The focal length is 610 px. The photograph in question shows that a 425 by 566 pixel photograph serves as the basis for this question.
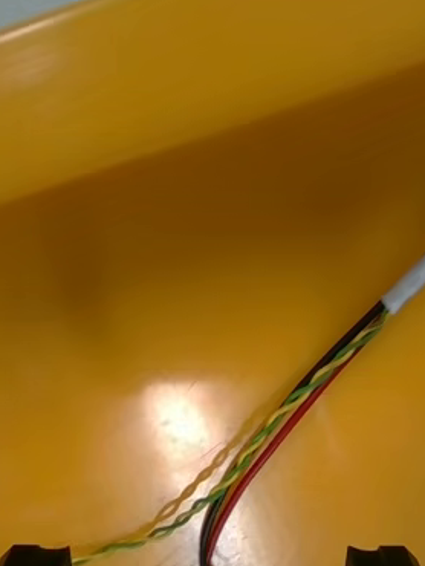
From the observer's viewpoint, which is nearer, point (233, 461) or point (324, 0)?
point (324, 0)

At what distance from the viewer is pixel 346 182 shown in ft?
0.410

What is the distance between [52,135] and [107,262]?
0.095 ft

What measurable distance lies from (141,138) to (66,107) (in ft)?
0.054

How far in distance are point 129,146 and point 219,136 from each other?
19mm

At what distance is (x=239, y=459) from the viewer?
144 mm

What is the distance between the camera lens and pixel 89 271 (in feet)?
0.432

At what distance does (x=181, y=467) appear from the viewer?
14.5cm

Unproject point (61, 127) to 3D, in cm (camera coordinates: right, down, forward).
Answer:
(-3.1, -3.2, 12.4)

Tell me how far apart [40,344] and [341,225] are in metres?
0.072

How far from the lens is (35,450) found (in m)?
0.145

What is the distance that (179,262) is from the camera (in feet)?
0.429

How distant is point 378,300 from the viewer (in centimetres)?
13.1

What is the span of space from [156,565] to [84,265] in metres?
0.080

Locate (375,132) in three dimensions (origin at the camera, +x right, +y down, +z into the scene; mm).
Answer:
(33, -31, 122)

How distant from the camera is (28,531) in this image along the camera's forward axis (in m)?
0.151

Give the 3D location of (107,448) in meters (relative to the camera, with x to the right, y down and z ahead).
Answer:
(-0.025, 0.039, 0.144)

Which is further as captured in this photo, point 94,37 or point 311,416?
point 311,416

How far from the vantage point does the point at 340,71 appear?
4.68 inches

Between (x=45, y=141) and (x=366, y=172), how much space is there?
6.7 centimetres
